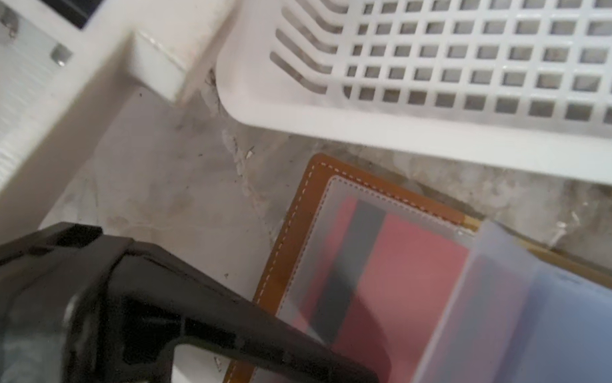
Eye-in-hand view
Give the depth of the point at x=223, y=8 relative to the camera. (Unit: inches)
Answer:
approximately 4.0 inches
For this image, determine the depth of the point at x=491, y=182. (Unit: inches)
Answer:
approximately 5.4 inches
Distance from camera: which is greater, the point at x=533, y=211 or the point at x=51, y=3?
Answer:
the point at x=533, y=211
